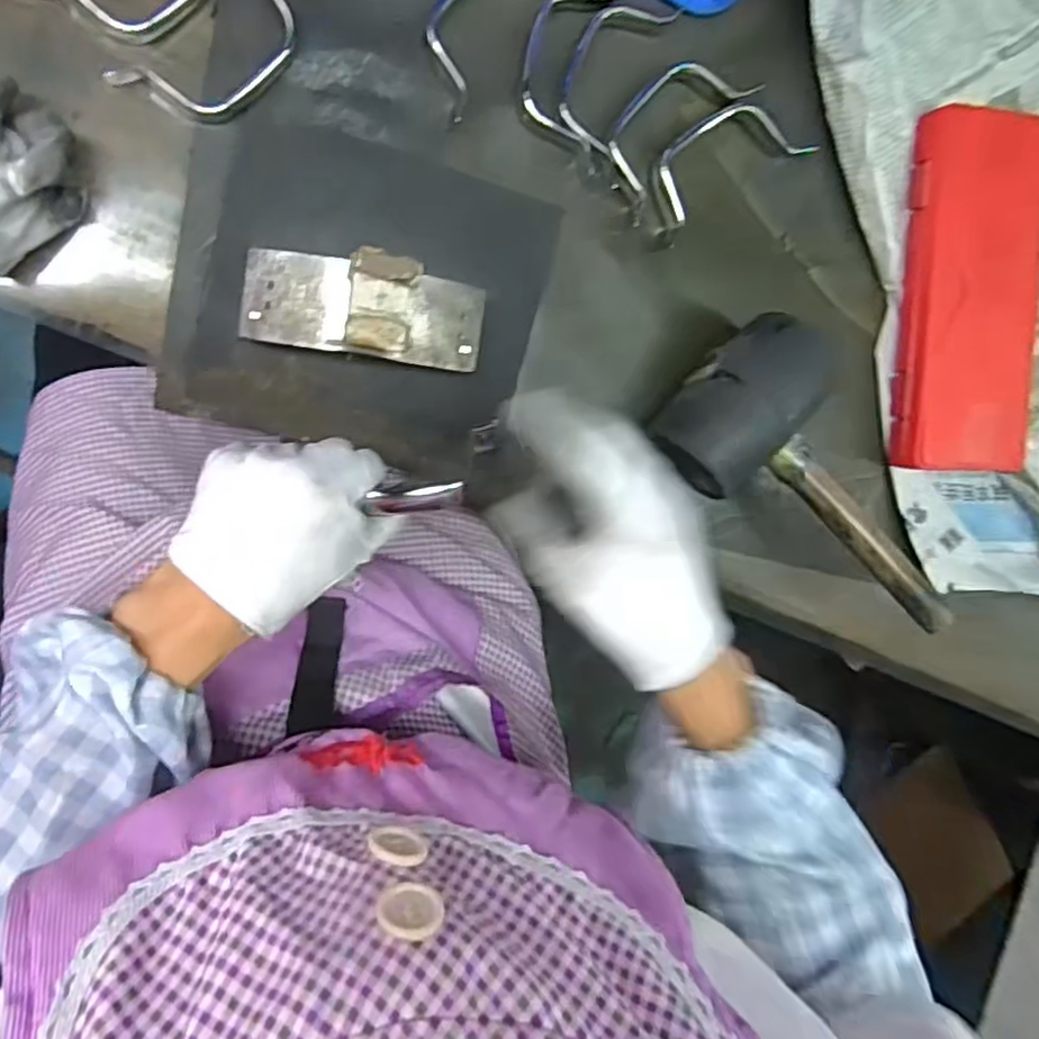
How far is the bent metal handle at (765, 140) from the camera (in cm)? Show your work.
Endpoints: (663, 231), (816, 146)
True size: about 11.8 cm
Apparent size = sqrt((816 - 663)^2 + (231 - 146)^2) = 175 px
Focal length: about 710 px
Distance from the camera = focal length * true size / apparent size = 710 * 11.8 / 175 = 47.9 cm
